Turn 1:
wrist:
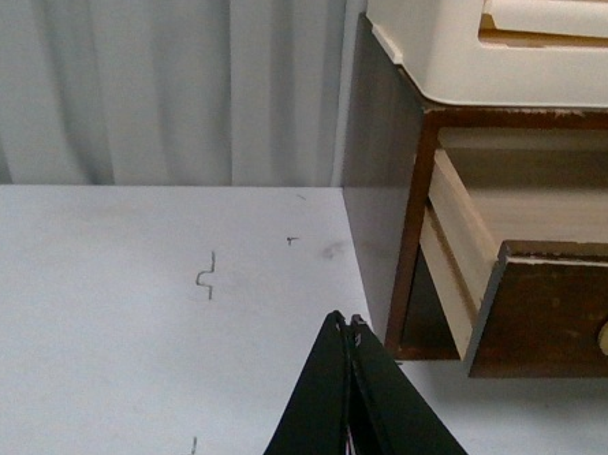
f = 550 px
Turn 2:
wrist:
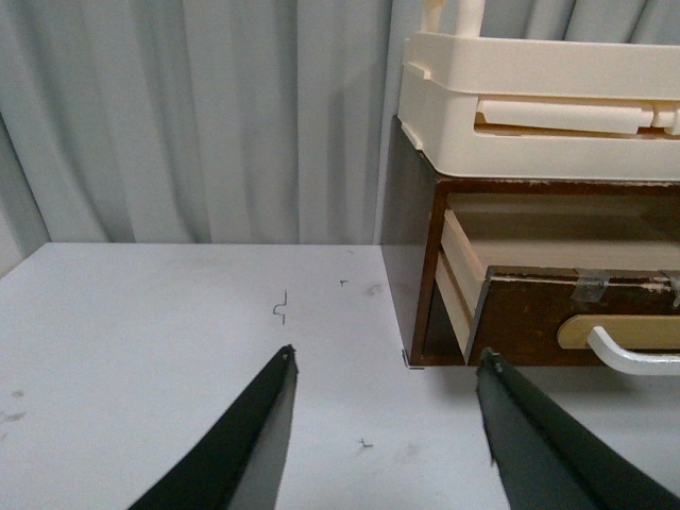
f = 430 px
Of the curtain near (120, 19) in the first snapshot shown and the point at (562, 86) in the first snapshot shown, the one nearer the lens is the point at (562, 86) in the first snapshot shown.
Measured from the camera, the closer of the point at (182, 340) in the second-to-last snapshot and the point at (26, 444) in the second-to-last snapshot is the point at (26, 444) in the second-to-last snapshot.
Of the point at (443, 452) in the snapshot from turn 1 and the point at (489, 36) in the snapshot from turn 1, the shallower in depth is the point at (443, 452) in the snapshot from turn 1.
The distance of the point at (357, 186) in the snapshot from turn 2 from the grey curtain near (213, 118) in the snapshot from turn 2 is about 9 inches.
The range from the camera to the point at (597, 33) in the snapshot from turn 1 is 12 inches.
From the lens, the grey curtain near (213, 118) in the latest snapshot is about 23 inches away.
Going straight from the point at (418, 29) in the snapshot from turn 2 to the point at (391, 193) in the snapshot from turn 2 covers 8 inches.
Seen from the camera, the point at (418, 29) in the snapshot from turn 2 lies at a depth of 21 inches.
